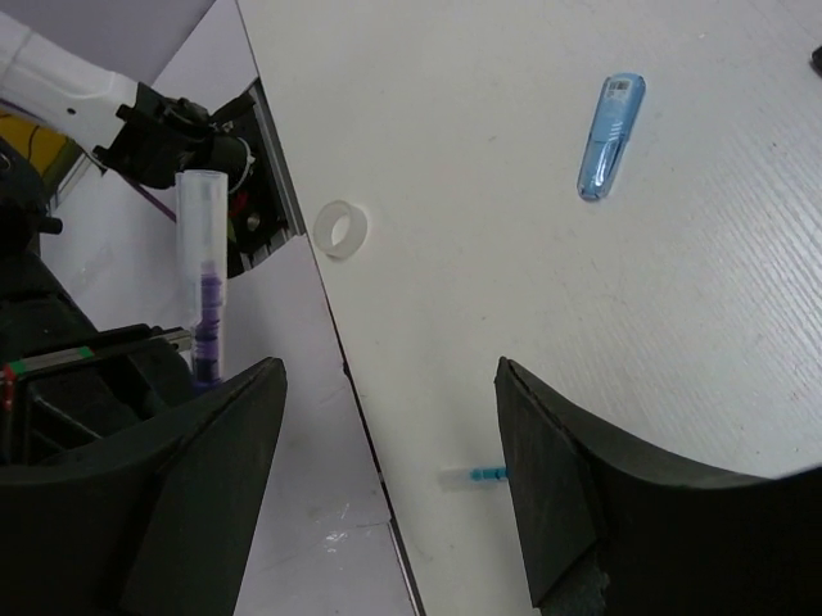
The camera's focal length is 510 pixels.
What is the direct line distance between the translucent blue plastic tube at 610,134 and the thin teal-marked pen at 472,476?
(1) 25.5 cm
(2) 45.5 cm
1
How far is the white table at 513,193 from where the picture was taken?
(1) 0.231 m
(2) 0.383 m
2
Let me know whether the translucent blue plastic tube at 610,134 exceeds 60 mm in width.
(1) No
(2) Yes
1
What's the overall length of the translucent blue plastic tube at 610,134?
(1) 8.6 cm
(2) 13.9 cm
1
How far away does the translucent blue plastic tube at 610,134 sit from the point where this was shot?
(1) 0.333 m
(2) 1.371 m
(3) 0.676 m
1
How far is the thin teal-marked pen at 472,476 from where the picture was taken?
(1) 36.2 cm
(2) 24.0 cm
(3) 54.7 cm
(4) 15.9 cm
1
